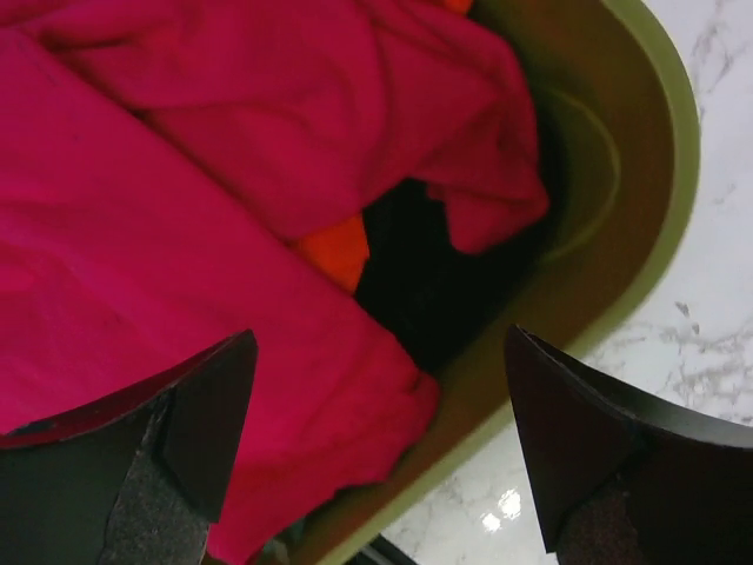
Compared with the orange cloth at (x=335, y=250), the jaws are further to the right in the image.
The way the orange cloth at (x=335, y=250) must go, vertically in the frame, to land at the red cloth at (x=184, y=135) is up.
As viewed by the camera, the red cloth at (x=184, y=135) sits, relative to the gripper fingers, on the left.
